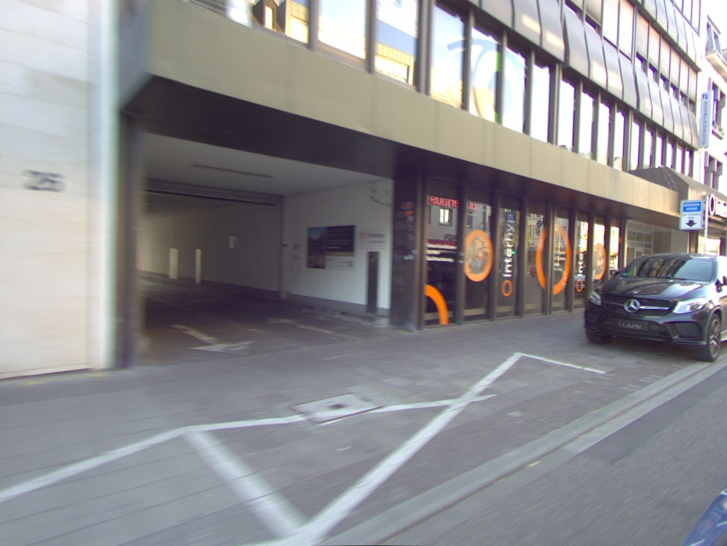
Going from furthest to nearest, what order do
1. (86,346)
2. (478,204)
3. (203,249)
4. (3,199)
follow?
1. (203,249)
2. (478,204)
3. (86,346)
4. (3,199)

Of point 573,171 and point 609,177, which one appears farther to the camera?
point 609,177

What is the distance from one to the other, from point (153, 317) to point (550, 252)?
9875 mm

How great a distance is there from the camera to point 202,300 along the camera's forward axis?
42.9 feet

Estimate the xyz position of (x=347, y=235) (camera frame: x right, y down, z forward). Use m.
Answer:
(-0.37, -0.83, 10.43)

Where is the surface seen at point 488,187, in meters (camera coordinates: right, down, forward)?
(2.88, -1.89, 10.33)

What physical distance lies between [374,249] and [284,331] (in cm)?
268

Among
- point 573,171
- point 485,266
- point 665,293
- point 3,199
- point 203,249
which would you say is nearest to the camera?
point 3,199

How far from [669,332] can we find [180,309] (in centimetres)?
1019

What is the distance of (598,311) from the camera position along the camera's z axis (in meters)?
7.90

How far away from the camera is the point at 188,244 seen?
18.8 m

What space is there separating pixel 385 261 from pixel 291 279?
12.4 feet

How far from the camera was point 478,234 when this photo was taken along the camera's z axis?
10056 millimetres

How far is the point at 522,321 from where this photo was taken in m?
10.4

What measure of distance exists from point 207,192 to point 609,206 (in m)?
11.0

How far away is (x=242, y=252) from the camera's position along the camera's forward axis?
14780 millimetres

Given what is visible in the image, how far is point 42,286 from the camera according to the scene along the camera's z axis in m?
5.01

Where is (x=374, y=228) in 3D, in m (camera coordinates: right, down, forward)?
(0.24, -0.92, 9.71)

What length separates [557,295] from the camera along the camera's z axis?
1337 centimetres

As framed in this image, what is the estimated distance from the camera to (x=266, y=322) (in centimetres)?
935

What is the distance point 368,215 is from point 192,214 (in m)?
11.0

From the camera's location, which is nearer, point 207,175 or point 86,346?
point 86,346

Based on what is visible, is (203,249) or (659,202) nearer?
(659,202)
